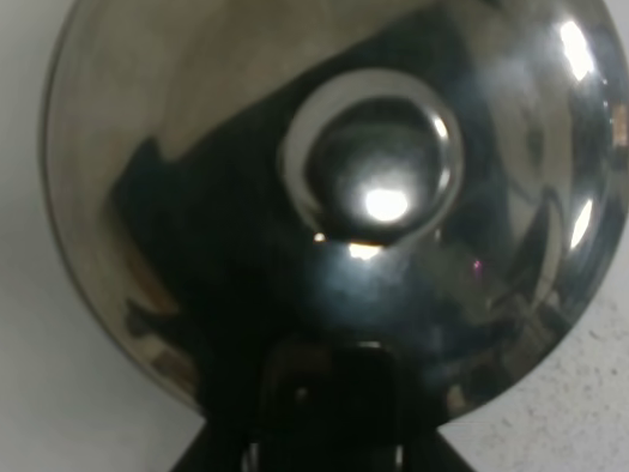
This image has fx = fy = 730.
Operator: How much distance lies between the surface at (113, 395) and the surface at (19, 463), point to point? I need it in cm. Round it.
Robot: My estimate is 3 cm.
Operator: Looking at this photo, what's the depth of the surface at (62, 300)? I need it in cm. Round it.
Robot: About 18 cm from the camera.
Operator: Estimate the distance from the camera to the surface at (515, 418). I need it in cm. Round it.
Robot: Approximately 18 cm.
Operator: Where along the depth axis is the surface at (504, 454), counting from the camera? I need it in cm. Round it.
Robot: Its depth is about 18 cm.
